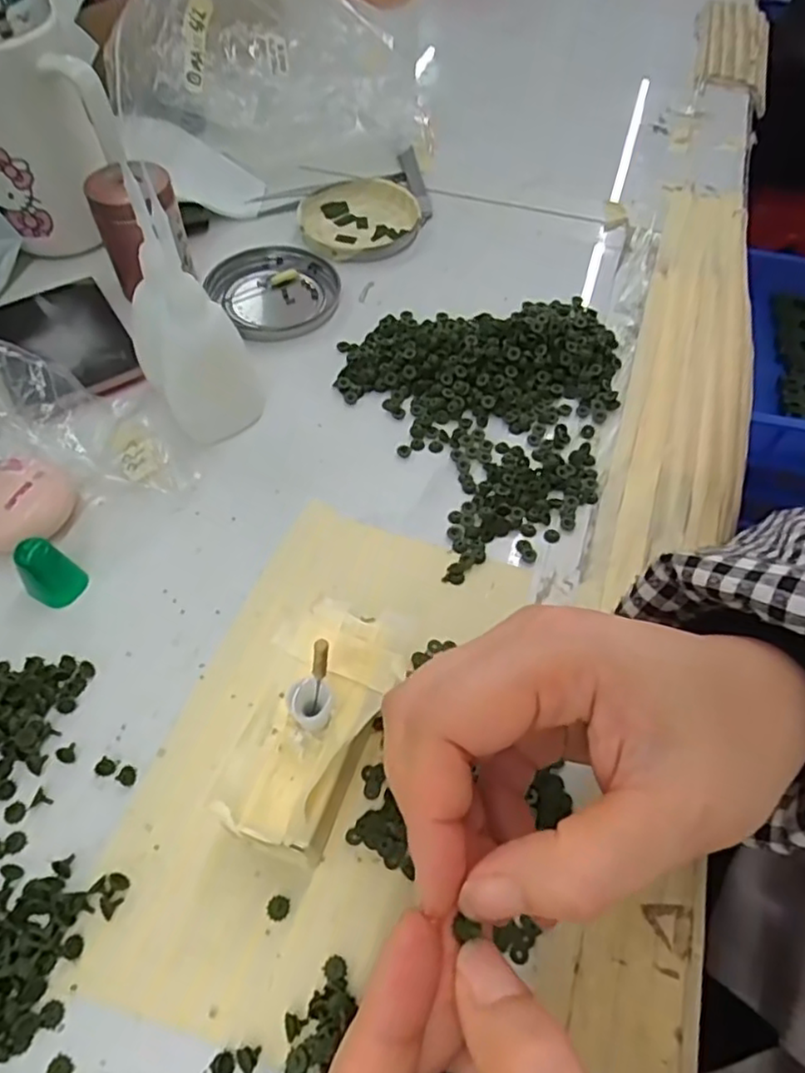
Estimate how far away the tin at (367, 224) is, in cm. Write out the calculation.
Opposite edges: (300, 228), (421, 211)
Physical size: about 8.2 cm
Apparent size = sqrt((421 - 300)^2 + (228 - 211)^2) = 122 px
Focal length: about 670 px
Distance from the camera = focal length * physical size / apparent size = 670 * 8.2 / 122 = 45.0 cm
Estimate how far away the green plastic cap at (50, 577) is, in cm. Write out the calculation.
Opposite edges: (15, 548), (77, 599)
Physical size: about 3.4 cm
Apparent size = sqrt((77 - 15)^2 + (599 - 548)^2) = 80 px
Distance from the camera = focal length * physical size / apparent size = 670 * 3.4 / 80 = 28.5 cm
